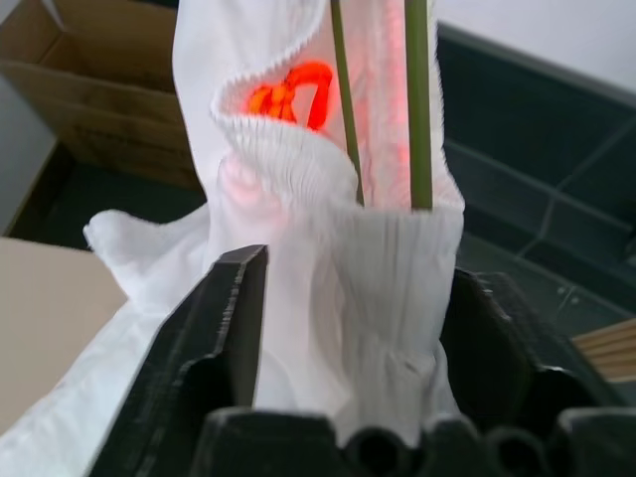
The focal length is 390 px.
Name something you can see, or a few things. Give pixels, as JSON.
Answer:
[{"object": "wire hanger", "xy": [417, 109]}]

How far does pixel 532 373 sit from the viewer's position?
60mm

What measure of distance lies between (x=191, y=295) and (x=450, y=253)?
0.160 ft

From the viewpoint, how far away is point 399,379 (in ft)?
0.24

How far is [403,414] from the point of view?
0.242ft

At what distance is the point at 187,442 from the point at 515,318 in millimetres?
58

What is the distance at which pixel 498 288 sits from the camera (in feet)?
0.23

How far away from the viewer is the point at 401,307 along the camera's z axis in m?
0.07

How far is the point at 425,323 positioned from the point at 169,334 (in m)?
0.04

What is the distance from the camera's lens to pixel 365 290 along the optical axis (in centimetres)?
7.1

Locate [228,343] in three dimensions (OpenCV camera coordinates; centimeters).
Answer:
(-1.4, 1.7, 6.3)

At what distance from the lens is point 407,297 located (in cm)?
7.0

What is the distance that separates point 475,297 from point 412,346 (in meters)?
0.01

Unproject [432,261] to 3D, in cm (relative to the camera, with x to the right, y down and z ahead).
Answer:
(2.1, 0.4, 6.9)

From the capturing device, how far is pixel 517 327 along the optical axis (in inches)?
2.56
